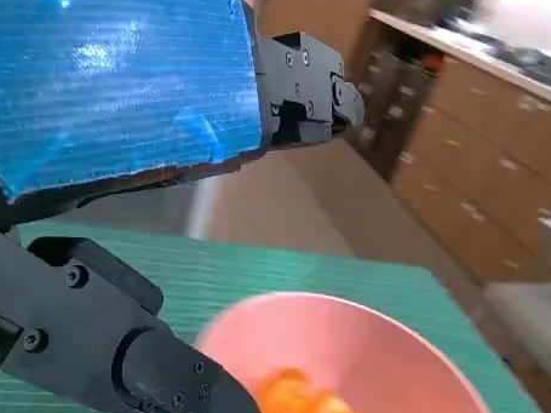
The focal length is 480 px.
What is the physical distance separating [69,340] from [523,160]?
209.8 centimetres

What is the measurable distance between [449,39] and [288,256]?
2296 mm

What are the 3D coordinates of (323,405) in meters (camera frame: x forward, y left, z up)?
(0.320, -0.034, -0.138)

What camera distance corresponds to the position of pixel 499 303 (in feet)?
3.979

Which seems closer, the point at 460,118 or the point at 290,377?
the point at 290,377

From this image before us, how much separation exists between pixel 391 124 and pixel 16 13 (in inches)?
109.06

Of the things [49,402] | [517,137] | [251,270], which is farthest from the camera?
[517,137]

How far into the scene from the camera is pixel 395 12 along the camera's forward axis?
3.093 metres

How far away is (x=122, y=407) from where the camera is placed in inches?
3.40

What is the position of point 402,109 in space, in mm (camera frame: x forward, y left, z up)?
(2636, -690, 523)

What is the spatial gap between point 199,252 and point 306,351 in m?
0.212

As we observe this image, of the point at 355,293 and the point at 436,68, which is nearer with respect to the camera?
the point at 355,293

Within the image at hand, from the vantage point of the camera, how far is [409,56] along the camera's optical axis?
8.864 feet

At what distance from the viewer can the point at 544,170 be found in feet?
5.954

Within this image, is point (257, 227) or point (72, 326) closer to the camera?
point (72, 326)

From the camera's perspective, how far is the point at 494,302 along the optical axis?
1.227 meters

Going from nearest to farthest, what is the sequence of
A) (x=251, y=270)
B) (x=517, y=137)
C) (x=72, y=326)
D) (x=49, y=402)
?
(x=72, y=326), (x=49, y=402), (x=251, y=270), (x=517, y=137)

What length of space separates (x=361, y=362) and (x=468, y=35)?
2709mm

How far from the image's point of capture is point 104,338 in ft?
0.276

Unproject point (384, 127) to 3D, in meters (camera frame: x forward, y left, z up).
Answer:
(2.758, -0.621, 0.445)

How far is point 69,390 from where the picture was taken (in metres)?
0.078

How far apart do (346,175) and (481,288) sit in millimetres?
1005

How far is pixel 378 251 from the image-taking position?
80.62 inches
